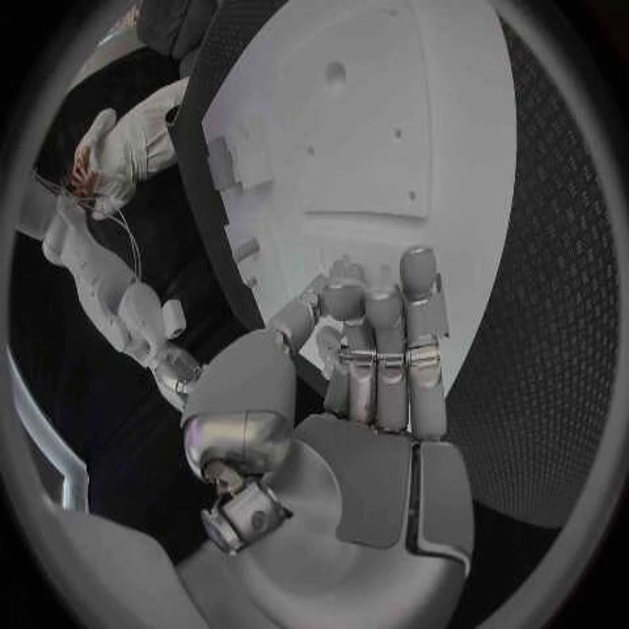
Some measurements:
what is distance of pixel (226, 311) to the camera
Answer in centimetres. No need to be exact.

127

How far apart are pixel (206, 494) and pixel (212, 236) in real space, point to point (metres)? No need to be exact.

0.80

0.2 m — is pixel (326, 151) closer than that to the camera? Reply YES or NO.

YES

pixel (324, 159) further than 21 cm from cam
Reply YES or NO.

NO

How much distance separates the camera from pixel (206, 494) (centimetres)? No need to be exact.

51

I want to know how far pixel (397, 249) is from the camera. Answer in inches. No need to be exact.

4

